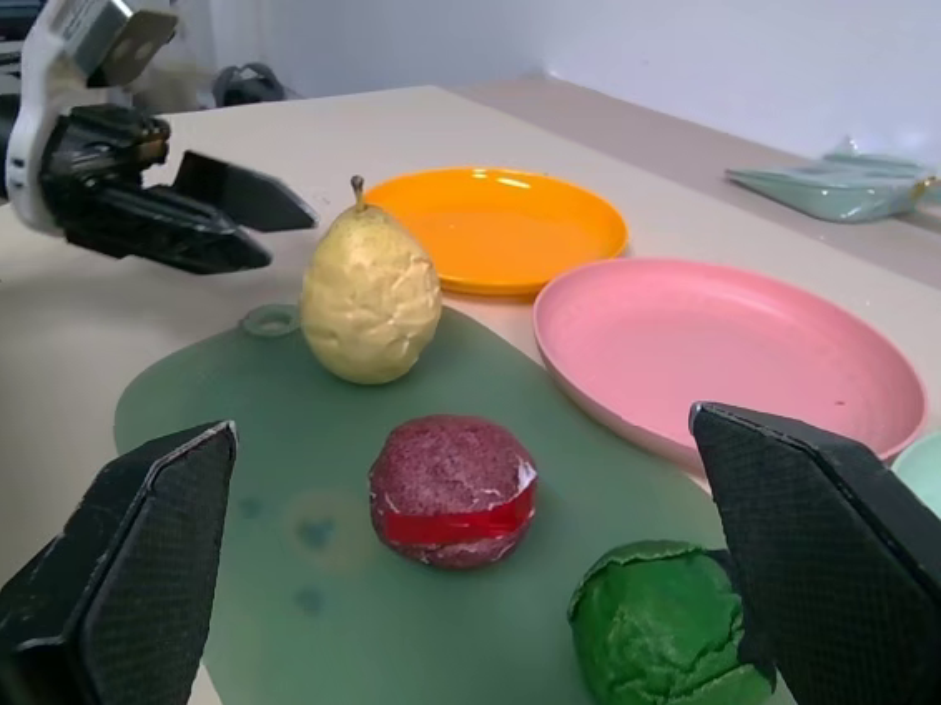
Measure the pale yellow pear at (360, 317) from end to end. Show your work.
True size ~ 7.4 cm
Edge pixels: (333, 371), (406, 231)
Size in pixels = sqrt((406 - 333)**2 + (371 - 231)**2) = 158 px
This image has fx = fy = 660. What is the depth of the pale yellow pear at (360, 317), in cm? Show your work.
Distance from the camera = focal length * true size / size in pixels = 660 * 7.4 / 158 = 30.9 cm
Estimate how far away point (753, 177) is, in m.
0.579
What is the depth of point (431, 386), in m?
0.342
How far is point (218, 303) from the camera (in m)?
0.402
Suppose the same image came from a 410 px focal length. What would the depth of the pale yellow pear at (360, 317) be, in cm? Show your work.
Distance from the camera = focal length * true size / size in pixels = 410 * 7.4 / 158 = 19.2 cm
